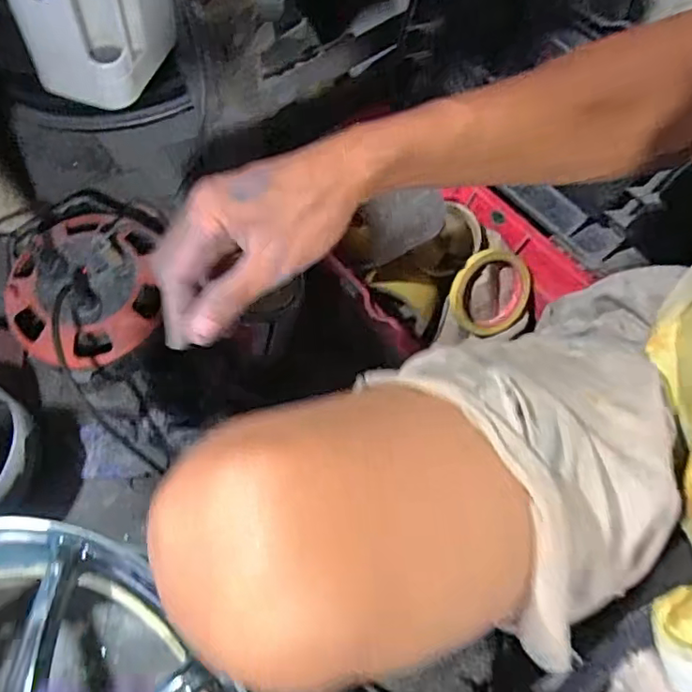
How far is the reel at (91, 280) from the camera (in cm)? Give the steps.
Edge pixels: (81, 210), (81, 373)
Real span ≈ 19.9 cm
Apparent span = 373 − 210 = 163 px
Focal length ≈ 560 px
Distance = focal length × real span ÷ apparent span = 560 × 19.9 ÷ 163 = 68.4 cm
